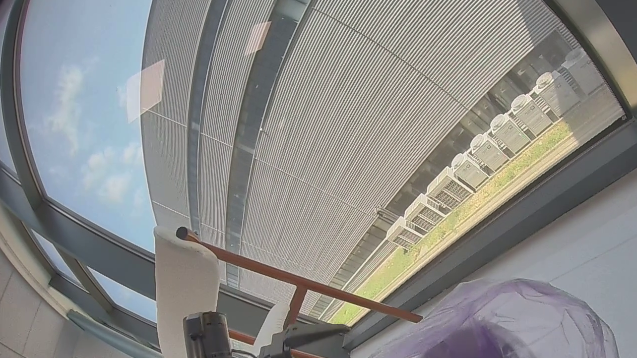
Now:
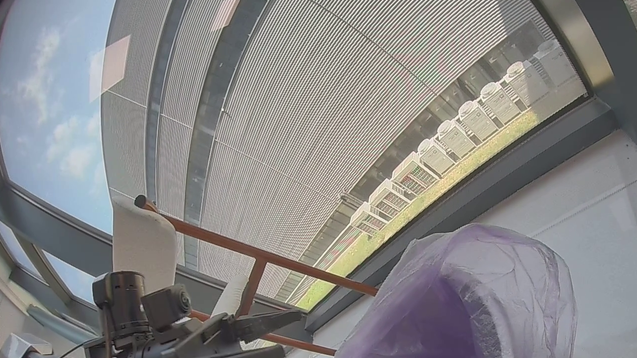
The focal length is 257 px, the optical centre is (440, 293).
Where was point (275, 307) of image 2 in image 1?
[317, 325]
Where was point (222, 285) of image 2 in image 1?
[267, 305]
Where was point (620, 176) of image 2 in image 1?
out of view
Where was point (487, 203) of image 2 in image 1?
[526, 232]
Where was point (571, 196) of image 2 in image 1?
[612, 226]
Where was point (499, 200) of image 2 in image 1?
[537, 229]
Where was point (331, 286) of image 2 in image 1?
[368, 307]
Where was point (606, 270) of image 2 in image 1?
out of view
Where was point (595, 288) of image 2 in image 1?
out of view
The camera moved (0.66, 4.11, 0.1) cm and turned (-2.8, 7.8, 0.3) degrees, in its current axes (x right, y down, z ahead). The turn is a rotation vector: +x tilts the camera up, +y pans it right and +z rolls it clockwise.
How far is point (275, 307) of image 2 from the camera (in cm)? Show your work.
Match in image 1: (317, 325)
Lens distortion: too large to triangulate
Depth ≈ 114.5 cm
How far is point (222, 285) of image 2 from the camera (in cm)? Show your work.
Match in image 1: (267, 305)
Lens distortion: too large to triangulate
Depth ≈ 96.4 cm
